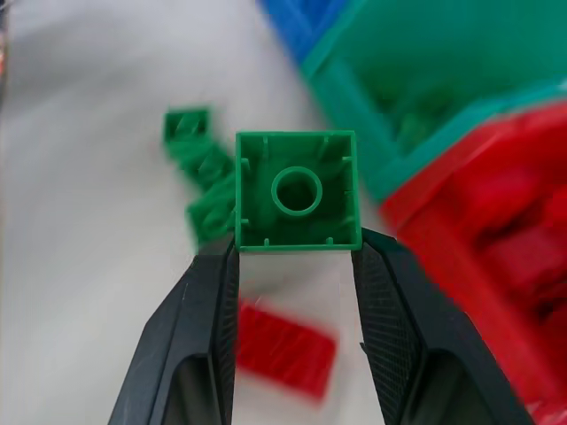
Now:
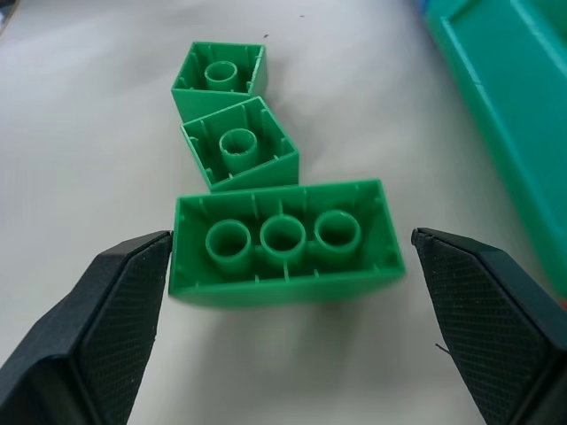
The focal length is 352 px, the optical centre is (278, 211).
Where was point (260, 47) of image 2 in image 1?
[205, 110]
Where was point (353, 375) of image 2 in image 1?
[299, 280]
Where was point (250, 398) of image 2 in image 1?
[251, 304]
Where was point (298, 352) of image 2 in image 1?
[270, 277]
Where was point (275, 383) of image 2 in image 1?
[261, 294]
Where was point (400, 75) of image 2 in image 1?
[295, 112]
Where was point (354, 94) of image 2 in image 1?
[269, 129]
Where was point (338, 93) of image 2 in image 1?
[259, 130]
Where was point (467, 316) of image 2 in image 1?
on the gripper
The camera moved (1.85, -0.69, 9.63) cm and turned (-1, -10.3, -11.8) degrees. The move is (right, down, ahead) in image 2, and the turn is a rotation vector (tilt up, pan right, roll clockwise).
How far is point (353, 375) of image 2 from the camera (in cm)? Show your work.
In image 1: (299, 280)
Lens distortion: small
Corrected for the turn = (299, 280) rotated by (1, 10.3, 11.8) degrees = (349, 285)
Shift in y = 285 - 375 = -90 px
Pixels from centre = 285 - 211 = 74 px
Depth = (focal length * move down - pixels from centre * move ahead) / shift = (352 * (-0.69) - 74 * 9.63) / (-90) = (-242.88 - 712.62) / (-90) = -955.5 / (-90) = 10.6 cm
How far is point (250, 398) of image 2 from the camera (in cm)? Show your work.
In image 1: (251, 304)
Lens distortion: small
Corrected for the turn = (251, 304) rotated by (1, 10.3, 11.8) degrees = (296, 296)
Shift in y = 296 - 398 = -102 px
Pixels from centre = 296 - 211 = 85 px
Depth = (focal length * move down - pixels from centre * move ahead) / shift = (352 * (-0.69) - 85 * 9.63) / (-102) = (-242.88 - 818.55) / (-102) = -1061.43 / (-102) = 10.4 cm
